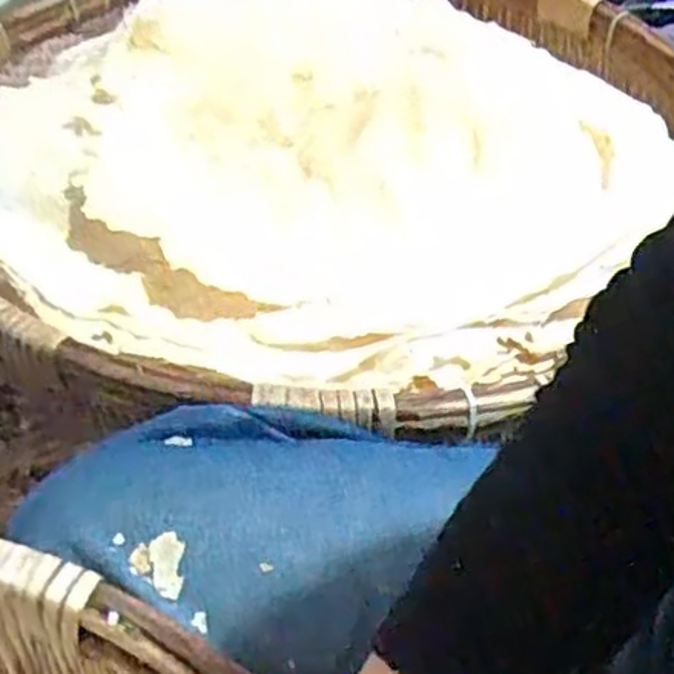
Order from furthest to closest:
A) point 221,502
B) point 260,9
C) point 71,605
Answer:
point 260,9 → point 221,502 → point 71,605

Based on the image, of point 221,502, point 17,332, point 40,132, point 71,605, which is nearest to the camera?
point 71,605

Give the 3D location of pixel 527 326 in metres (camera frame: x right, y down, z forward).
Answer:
(0.133, -0.007, 0.652)

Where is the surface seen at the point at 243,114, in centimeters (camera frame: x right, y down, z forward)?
(-7.8, -19.0, 85.0)

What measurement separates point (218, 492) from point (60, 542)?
75 millimetres

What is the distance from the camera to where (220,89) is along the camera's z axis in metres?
0.84

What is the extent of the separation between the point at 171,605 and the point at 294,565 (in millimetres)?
59

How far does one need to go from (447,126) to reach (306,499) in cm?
50.2

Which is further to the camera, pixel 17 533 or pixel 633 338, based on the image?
pixel 17 533

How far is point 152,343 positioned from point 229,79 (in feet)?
1.04

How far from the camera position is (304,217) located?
769mm

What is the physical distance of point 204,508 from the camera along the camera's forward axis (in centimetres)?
45.9

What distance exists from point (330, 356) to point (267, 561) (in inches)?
8.16

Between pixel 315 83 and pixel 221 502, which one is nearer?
pixel 221 502

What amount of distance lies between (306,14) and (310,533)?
676 millimetres

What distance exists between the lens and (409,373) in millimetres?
615

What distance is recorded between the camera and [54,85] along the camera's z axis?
0.82 m

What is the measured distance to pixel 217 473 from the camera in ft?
1.58

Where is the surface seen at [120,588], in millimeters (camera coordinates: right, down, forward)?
(-98, 115, 435)

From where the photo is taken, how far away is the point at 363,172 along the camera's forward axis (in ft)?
2.70

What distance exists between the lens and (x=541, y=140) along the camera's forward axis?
864mm

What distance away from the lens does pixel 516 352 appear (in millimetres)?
655

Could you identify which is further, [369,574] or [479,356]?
[479,356]
